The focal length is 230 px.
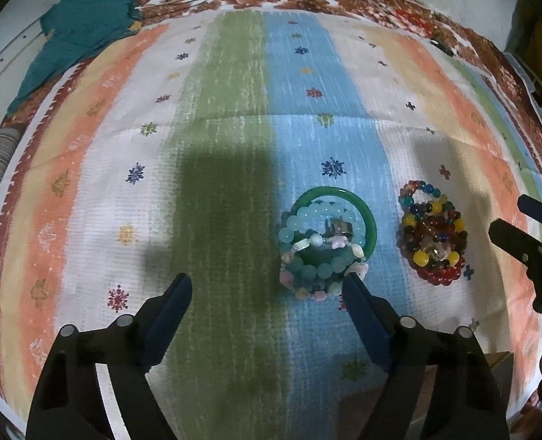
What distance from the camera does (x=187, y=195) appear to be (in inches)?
7.10

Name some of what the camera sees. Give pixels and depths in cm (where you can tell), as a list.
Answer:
- teal cloth (79, 30)
- green bangle (323, 244)
- striped cloth (227, 159): 19.6 cm
- metal tin (498, 361)

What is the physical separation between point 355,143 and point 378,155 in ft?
0.09

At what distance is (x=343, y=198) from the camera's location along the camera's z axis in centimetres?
18.7

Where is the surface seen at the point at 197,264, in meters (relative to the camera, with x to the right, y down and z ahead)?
(-0.055, 0.033, 0.160)

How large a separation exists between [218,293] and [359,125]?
0.21 m

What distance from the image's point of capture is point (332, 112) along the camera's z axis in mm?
224

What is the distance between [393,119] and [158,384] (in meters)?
0.35

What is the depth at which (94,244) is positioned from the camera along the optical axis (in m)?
0.16

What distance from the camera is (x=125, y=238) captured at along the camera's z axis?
164 millimetres

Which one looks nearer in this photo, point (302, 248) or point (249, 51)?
point (302, 248)

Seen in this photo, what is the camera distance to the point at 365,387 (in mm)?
130

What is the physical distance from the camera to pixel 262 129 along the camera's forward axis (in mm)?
210

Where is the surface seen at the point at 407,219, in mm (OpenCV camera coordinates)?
(124, 0, 179)

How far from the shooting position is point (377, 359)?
0.07 m

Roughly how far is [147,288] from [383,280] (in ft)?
0.61

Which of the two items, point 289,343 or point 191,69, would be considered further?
point 191,69

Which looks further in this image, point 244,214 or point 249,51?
point 249,51
